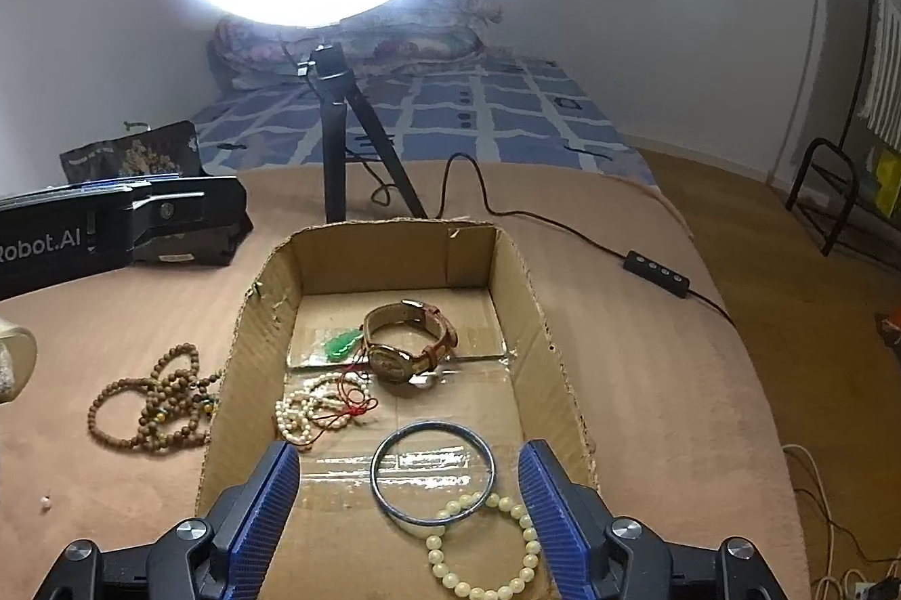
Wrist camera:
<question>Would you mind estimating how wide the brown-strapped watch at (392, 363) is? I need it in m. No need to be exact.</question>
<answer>0.06m</answer>
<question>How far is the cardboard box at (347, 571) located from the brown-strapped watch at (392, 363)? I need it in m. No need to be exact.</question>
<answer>0.13m</answer>
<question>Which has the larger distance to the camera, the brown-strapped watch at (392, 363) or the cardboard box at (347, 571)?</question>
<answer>the brown-strapped watch</answer>
